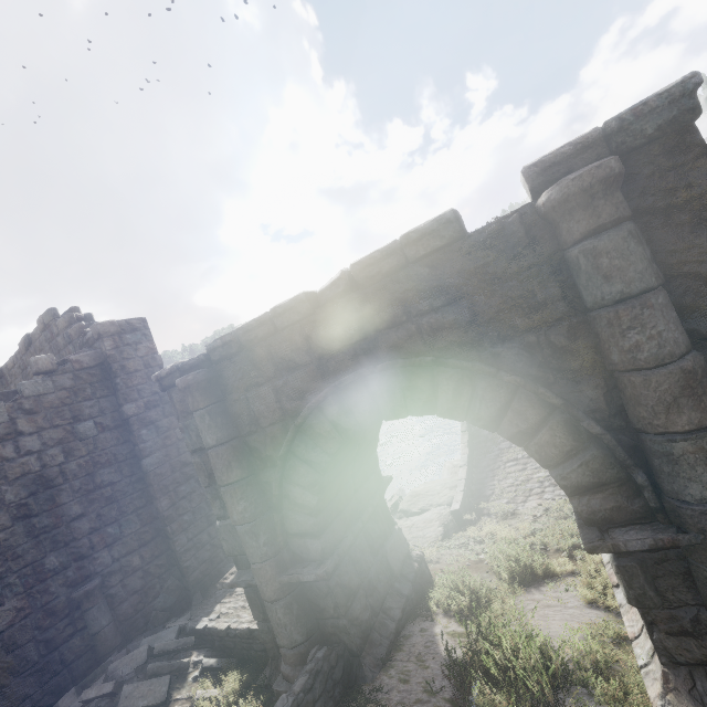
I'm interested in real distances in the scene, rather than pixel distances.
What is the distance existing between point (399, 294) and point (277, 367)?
2105 millimetres

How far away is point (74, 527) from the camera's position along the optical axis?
764 centimetres

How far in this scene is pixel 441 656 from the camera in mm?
5297

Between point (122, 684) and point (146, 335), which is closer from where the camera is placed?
point (122, 684)

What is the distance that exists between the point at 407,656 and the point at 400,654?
4.9 inches

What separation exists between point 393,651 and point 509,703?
76.9 inches

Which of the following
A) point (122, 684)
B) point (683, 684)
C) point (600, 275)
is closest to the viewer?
point (600, 275)

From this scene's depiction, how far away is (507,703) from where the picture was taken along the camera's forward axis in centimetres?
420

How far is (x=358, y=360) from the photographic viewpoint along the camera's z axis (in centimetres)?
462

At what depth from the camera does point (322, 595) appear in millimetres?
5465

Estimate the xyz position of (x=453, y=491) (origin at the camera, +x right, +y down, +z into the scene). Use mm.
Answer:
(4015, 5523, 14195)

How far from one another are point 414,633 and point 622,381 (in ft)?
17.6

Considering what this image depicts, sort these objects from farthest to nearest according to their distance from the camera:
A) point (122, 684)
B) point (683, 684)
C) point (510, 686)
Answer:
1. point (122, 684)
2. point (510, 686)
3. point (683, 684)

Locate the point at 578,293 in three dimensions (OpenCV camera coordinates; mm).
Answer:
(2241, -600, 3523)

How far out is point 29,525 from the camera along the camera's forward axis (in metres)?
7.11

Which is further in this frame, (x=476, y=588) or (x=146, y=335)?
(x=146, y=335)

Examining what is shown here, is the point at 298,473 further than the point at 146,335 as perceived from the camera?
No

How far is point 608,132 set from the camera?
10.5ft

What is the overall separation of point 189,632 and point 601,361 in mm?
8905

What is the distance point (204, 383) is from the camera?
18.2ft

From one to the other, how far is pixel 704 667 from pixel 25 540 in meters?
10.6

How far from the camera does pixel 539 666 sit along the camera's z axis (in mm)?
3994

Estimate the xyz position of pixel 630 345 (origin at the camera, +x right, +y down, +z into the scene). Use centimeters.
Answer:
(249, -7, 318)
